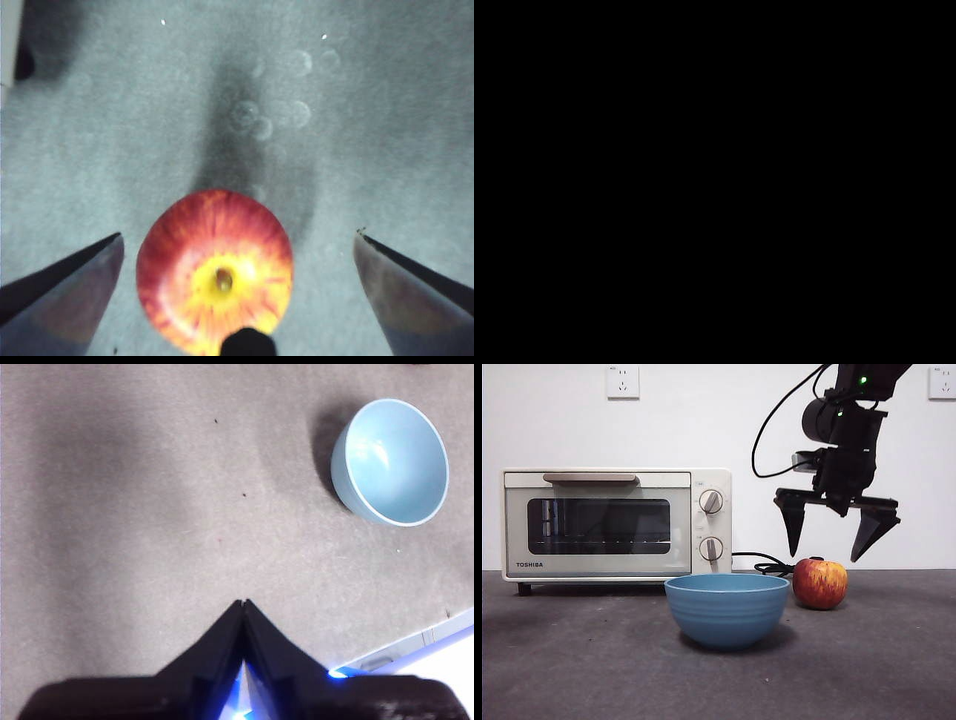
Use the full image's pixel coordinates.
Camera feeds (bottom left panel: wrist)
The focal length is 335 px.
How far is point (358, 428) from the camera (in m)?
0.333
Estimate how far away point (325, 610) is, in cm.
33.0
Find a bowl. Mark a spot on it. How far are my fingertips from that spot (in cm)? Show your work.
Where the fingertips would meet: at (245, 623), depth ≈ 12.3 cm
Bowl: at (390, 462), depth ≈ 36.1 cm
Ahead = object depth − fingertip depth = 36.1 − 12.3 = 23.8 cm
Right of the fingertips ≈ 15.7 cm
Down from the fingertips ≈ -11.6 cm
Distance = √(ahead² + right² + down²) = √(23.8² + 15.7² + (-11.6)²) = 30.8 cm
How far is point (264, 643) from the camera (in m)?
0.094
